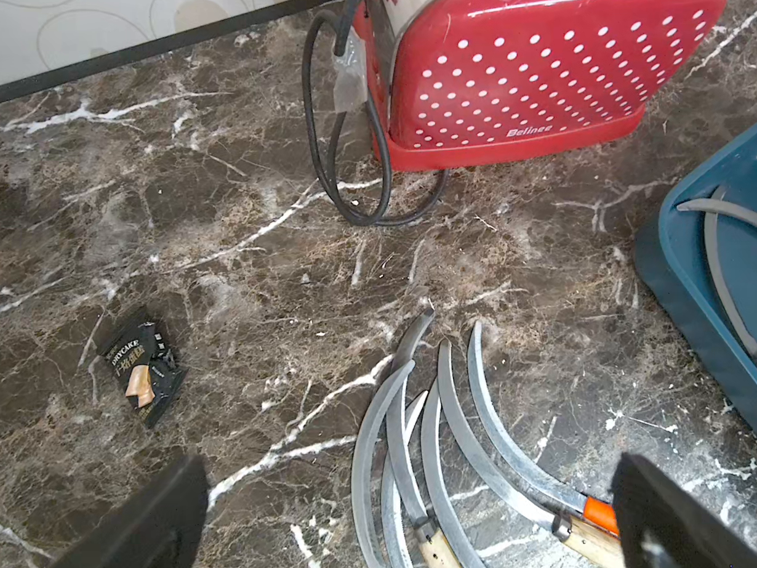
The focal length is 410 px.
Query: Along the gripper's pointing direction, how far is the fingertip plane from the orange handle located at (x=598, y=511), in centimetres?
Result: around 14.8 cm
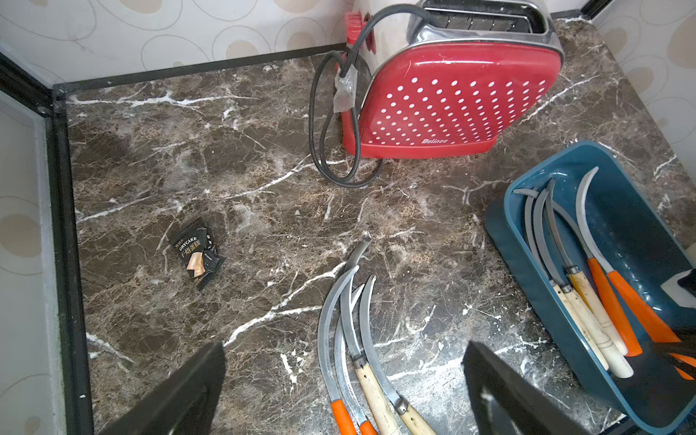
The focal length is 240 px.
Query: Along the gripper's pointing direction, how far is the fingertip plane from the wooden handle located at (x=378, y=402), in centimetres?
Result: around 11.7 cm
